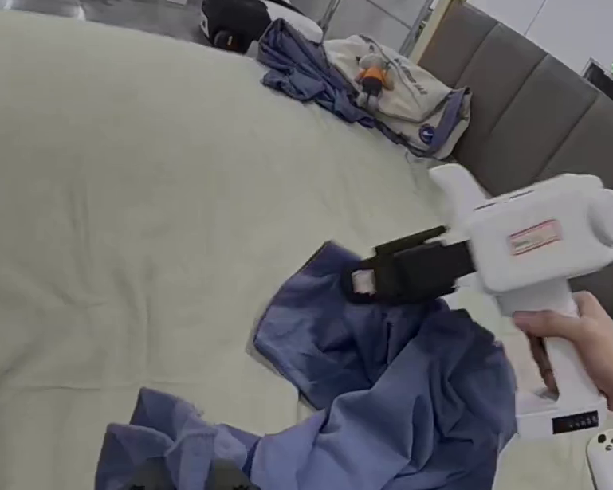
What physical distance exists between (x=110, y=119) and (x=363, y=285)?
0.377 meters

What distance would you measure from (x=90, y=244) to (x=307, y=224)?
0.268 m

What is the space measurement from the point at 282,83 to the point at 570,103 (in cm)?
61.0

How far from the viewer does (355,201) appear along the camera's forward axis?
66.2cm

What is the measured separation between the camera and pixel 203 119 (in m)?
0.636

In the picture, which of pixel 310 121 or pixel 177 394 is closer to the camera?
pixel 177 394

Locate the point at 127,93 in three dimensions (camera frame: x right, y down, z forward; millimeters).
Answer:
(-248, -224, 596)

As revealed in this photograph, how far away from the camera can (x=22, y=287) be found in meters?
0.292

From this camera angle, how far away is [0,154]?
381 millimetres

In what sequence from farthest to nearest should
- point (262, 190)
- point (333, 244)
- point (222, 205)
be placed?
1. point (262, 190)
2. point (222, 205)
3. point (333, 244)

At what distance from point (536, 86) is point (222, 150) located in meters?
0.745

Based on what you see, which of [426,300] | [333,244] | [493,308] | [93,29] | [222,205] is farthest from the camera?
[93,29]

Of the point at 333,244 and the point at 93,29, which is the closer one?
the point at 333,244

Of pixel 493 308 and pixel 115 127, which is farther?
pixel 493 308

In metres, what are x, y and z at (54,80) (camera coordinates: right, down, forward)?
(-0.339, -0.240, 0.539)

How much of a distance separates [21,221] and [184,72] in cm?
50.3

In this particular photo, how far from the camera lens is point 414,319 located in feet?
1.231

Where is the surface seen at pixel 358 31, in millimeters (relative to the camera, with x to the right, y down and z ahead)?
(437, -1534, 3095)

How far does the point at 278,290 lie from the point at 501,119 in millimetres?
816

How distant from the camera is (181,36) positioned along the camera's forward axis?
2.419 meters

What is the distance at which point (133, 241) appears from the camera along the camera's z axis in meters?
0.387

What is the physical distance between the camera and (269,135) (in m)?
0.697

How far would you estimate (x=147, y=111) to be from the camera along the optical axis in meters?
0.582
